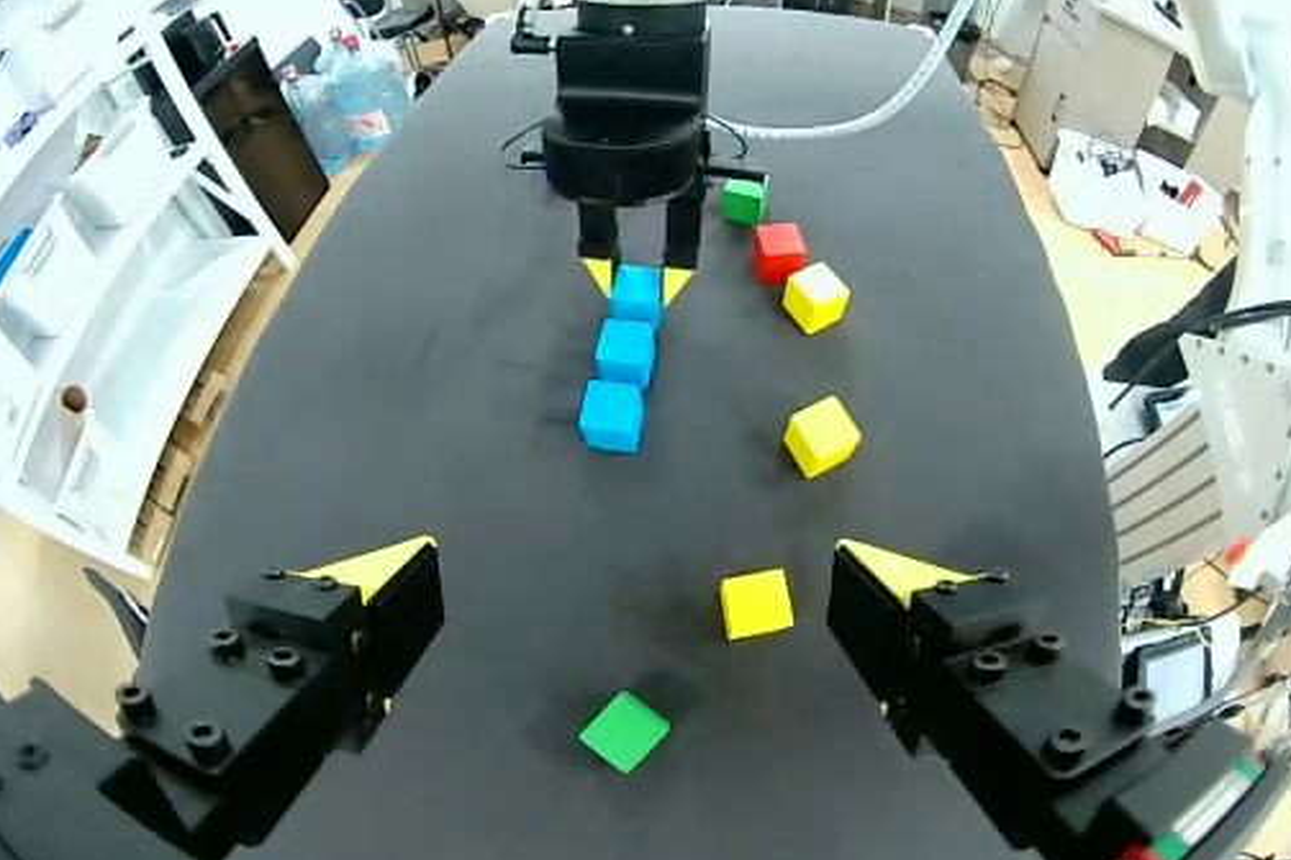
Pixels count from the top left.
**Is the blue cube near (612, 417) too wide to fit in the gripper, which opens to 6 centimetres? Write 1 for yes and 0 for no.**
0

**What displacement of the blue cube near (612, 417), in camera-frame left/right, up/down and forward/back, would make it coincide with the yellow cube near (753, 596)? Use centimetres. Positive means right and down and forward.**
+7.0, +8.2, -6.5

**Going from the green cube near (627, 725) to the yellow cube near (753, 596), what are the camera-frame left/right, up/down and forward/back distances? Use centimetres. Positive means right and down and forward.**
+6.1, -5.6, +2.9

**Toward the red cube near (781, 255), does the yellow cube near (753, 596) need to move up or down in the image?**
up

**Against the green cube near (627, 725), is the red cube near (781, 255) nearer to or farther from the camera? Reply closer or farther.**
farther

